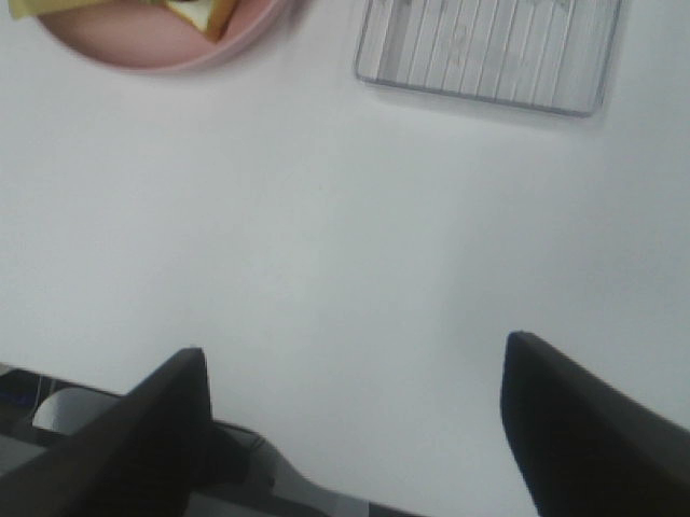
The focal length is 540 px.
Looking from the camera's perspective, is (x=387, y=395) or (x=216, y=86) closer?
(x=387, y=395)

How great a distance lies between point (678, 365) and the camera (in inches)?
12.36

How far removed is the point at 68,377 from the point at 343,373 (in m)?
0.19

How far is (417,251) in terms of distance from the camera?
1.110 feet

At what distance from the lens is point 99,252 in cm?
36.8

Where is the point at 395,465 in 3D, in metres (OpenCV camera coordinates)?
(0.031, 0.140, 0.334)

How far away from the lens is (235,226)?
0.36m

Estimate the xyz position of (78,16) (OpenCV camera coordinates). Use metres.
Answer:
(-0.181, -0.151, 0.370)

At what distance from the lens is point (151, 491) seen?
0.09m

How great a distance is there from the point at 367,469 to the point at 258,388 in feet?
0.28

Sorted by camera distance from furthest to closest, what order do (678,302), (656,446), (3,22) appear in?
(3,22), (678,302), (656,446)

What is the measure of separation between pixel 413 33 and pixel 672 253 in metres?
0.20

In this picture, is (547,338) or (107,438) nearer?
(107,438)

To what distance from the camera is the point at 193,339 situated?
356mm

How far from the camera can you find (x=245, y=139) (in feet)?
1.17

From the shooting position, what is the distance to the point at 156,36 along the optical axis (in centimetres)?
36.2

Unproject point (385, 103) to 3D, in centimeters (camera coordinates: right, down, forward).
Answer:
(2.6, -8.6, 34.5)

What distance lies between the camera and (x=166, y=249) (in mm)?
362

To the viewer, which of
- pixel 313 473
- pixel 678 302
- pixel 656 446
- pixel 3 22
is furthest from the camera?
pixel 3 22

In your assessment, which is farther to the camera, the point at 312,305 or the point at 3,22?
the point at 3,22

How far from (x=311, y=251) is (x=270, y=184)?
0.05 m

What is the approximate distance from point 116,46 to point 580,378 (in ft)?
1.21

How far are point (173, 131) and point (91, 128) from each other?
5.9cm
